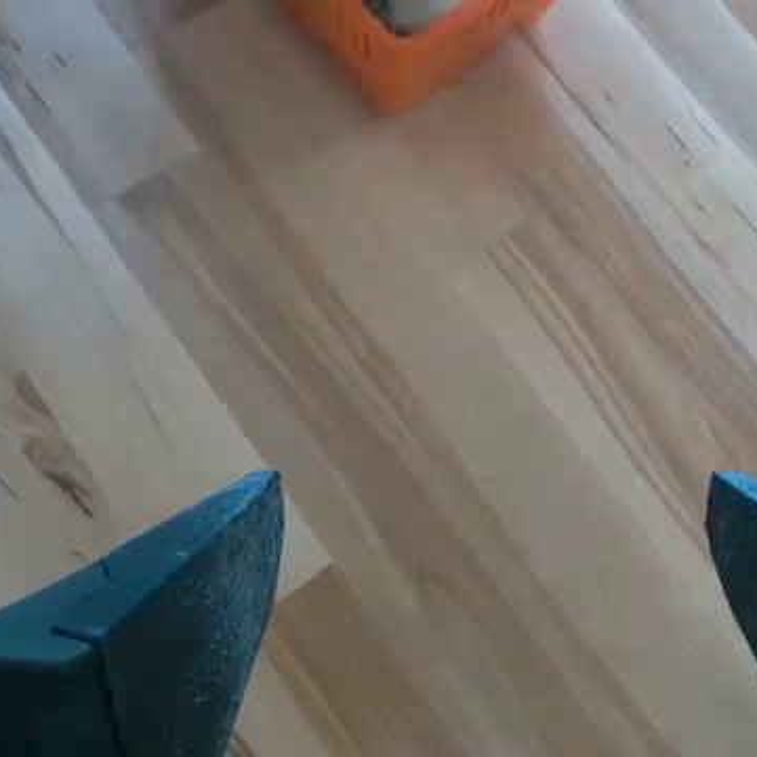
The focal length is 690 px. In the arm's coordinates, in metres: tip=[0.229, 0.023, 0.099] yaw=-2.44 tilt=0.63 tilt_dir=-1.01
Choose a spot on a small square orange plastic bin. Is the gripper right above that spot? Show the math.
Small square orange plastic bin: at (402, 66)
Where the gripper would land: (434, 532)
Error right in the image ≈ -0.014 m
Error up in the image ≈ 0.152 m
Image right, in the arm's axes = (cos(yaw), sin(yaw)) = (cos(-2.44), sin(-2.44)) = (-0.764, -0.645)
Image up, in the arm's axes = (-sin(yaw), cos(yaw)) = (0.645, -0.764)
Move = error right * image right + error up * image up = -0.014 * (-0.764, -0.645) + 0.152 * (0.645, -0.764) = (0.109, -0.107) m
Goal = tip + move = (0.229, 0.023) + (0.109, -0.107) = (0.338, -0.084) m
Length of the move = sqrt(0.109^2 + (-0.107)^2) = 0.153 m
Lined up (within 0.02 m)? 0.153 >= 0.02, so no
